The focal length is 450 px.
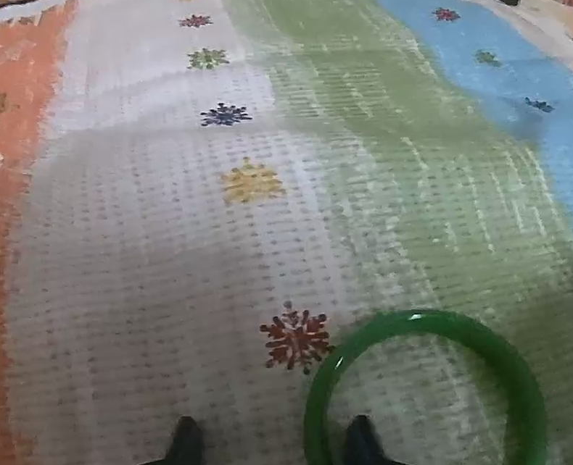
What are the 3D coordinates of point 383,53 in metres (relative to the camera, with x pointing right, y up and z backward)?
(0.056, 0.108, -0.246)

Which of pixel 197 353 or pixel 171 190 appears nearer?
pixel 197 353

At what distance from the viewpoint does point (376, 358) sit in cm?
12.3

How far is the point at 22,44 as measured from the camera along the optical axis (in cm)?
26.5

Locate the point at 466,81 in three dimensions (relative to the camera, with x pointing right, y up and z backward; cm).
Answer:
(10.3, 9.2, -23.5)

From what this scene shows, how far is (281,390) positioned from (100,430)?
0.168 feet

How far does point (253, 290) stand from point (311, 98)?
0.370 ft

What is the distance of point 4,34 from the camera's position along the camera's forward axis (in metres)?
0.28

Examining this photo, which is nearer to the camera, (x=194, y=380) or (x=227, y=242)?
(x=194, y=380)

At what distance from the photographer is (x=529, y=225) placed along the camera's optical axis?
0.532ft

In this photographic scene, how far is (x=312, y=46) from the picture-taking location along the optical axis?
24.5 cm

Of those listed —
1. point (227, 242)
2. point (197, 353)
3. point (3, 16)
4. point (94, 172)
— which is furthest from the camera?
point (3, 16)

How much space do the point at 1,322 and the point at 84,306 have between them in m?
0.03

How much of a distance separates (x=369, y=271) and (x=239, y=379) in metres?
0.06

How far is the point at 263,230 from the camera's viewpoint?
0.15 metres

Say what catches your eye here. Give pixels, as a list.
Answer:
- green bangle [425,412]

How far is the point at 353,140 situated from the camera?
185mm

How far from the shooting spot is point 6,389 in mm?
108
